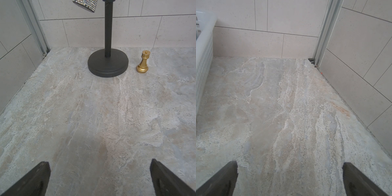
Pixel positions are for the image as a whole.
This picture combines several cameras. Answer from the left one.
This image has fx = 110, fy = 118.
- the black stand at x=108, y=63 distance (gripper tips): 230 millimetres.
